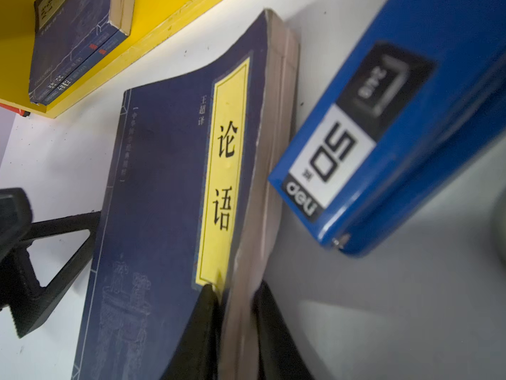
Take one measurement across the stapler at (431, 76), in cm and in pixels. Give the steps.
True span: about 4.0 cm
Endpoints: (377, 14), (489, 142)
Apparent span = sqrt((489 - 377)^2 + (142 - 14)^2) = 170 px
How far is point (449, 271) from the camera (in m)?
0.061
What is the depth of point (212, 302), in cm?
7.2
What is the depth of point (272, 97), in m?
0.090
